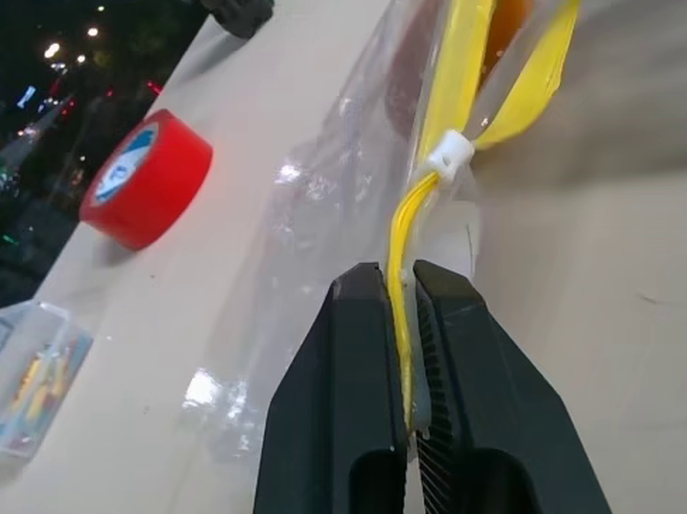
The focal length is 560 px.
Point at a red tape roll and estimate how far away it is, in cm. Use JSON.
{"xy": [149, 181], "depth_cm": 39.8}
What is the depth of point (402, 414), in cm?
6.4
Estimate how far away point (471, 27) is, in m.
0.110
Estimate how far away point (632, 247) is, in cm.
15.3
